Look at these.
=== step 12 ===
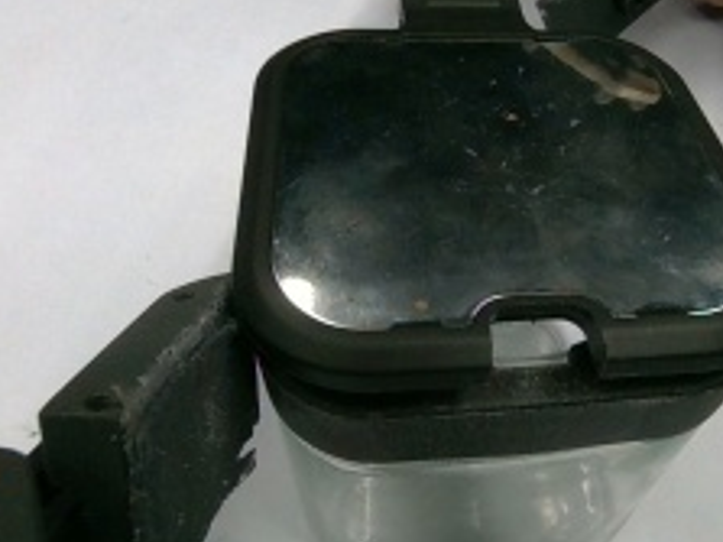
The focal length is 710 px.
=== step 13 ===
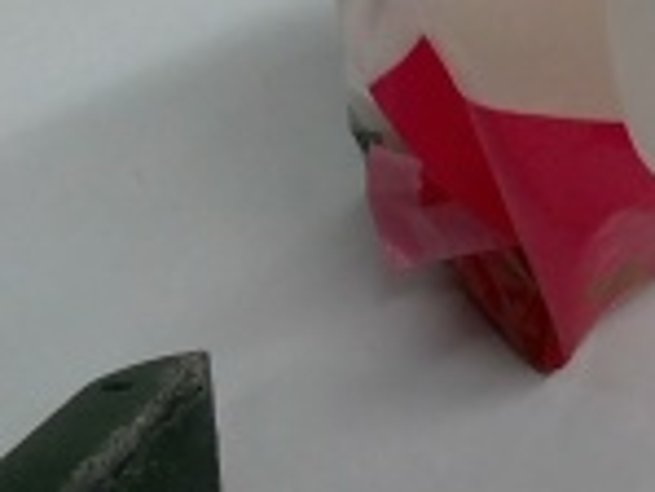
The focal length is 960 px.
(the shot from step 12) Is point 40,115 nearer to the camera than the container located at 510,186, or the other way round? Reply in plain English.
It's the container located at 510,186.
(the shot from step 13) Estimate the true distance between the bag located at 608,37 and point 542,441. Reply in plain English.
The distance is about 7.1 cm.
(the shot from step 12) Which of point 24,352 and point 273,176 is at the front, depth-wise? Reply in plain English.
Pretty sure it's point 273,176.
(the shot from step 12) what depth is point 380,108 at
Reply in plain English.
About 9.4 cm.
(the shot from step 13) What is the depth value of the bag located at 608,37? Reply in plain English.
Maybe 9.8 cm.
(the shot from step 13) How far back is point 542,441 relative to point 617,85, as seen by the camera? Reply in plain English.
Around 4.4 cm, I think.
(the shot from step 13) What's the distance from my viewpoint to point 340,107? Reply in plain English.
It's about 19.7 cm away.
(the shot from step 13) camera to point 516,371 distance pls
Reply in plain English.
15.5 cm.
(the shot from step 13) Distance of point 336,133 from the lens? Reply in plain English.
I'd say 19.2 cm.
